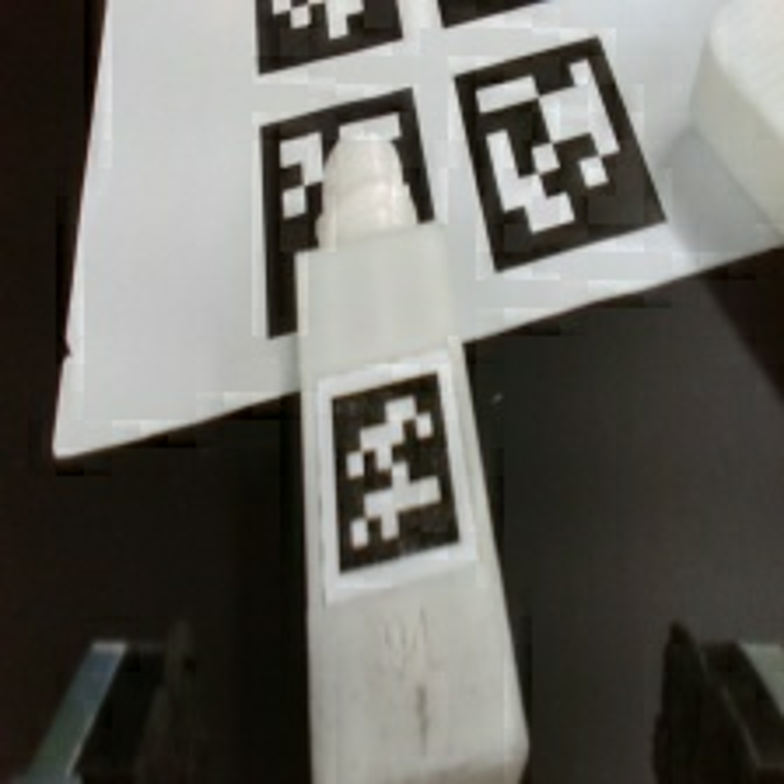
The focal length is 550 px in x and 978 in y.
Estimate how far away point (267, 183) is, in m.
0.162
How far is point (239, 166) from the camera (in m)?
0.165
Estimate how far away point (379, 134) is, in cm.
16.8
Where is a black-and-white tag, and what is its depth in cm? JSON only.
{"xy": [558, 166], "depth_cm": 16.0}
